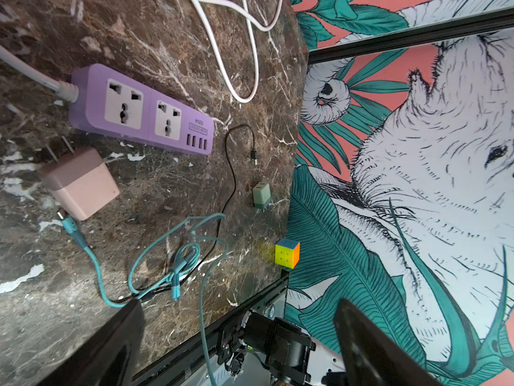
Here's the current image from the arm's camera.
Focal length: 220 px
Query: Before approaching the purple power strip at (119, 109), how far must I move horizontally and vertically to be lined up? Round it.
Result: I'd say 10 cm to the left and 6 cm up.
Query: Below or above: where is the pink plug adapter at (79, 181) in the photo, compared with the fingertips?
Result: In the photo, the pink plug adapter at (79, 181) is above the fingertips.
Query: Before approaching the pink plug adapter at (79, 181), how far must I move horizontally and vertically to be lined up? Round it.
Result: I'd say 13 cm to the left and 1 cm up.
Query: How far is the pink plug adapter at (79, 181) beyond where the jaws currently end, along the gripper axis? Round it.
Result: It's 10 cm.
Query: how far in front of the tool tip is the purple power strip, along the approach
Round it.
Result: 14 cm.
